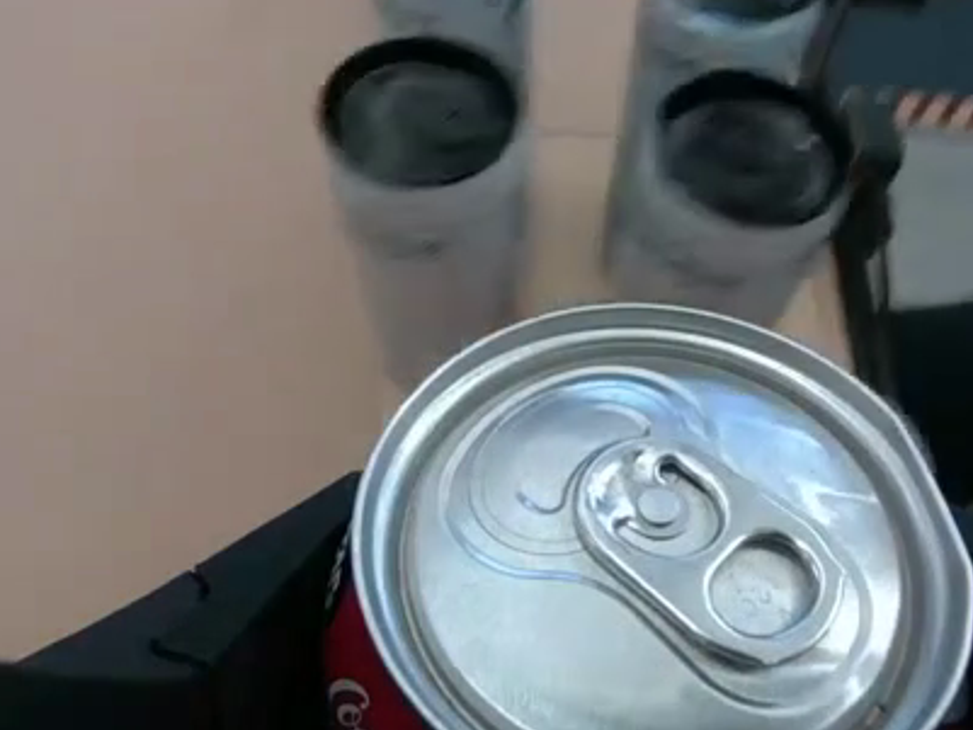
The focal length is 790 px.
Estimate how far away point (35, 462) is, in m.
0.378
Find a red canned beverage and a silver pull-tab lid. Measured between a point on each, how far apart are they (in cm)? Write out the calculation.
Red canned beverage: pixel (653, 595), depth: about 7.4 cm
Silver pull-tab lid: pixel (709, 546), depth: about 7.7 cm
Gap across the image: about 0.7 cm
Depth gap = 7.7 - 7.4 = 0.3 cm
Straight-line distance = sqrt(gap across the image^2 + depth gap^2) = sqrt(0.7^2 + 0.3^2) = 0.8 cm
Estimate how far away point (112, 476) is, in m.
0.378
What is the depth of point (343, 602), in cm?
8.2
